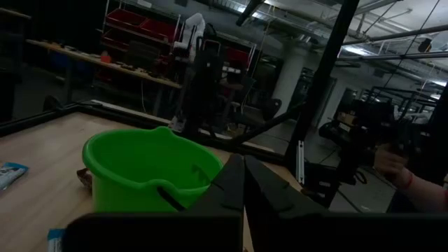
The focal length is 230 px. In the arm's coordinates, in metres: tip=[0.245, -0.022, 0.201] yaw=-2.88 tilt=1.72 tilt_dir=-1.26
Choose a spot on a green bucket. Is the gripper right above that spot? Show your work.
Green bucket: at (155, 170)
Spot straight below the gripper: below the picture
Error right in the picture ~ -0.085 m
Error up in the picture ~ 0.224 m
Picture right, in the arm's axes = (cos(yaw), sin(yaw)) = (cos(-2.88), sin(-2.88)) = (-0.966, -0.259)
Picture up, in the arm's axes = (-sin(yaw), cos(yaw)) = (0.259, -0.966)
Move = error right * picture right + error up * picture up = -0.085 * (-0.966, -0.259) + 0.224 * (0.259, -0.966) = (0.140, -0.194) m
Target = tip + move = (0.245, -0.022) + (0.140, -0.194) = (0.385, -0.216) m
Distance to move = sqrt(0.140**2 + (-0.194)**2) = 0.239 m
Lined up (within 0.02 m)? 0.239 >= 0.02, so no
